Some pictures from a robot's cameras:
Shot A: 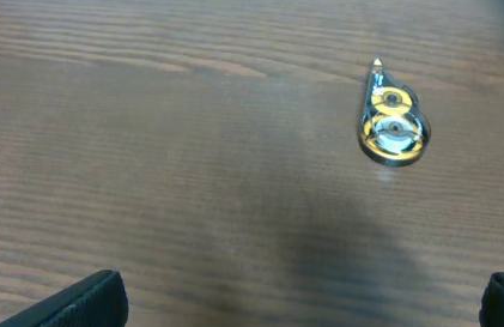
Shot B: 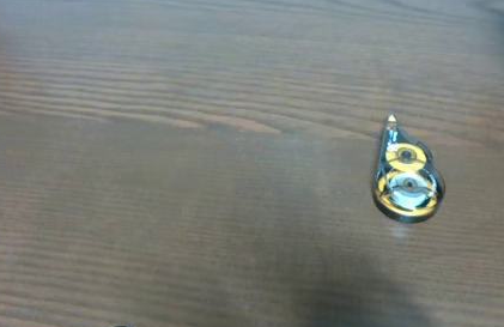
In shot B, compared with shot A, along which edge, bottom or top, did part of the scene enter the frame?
top
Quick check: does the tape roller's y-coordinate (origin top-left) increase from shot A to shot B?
yes
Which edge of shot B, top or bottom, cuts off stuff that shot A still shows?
bottom
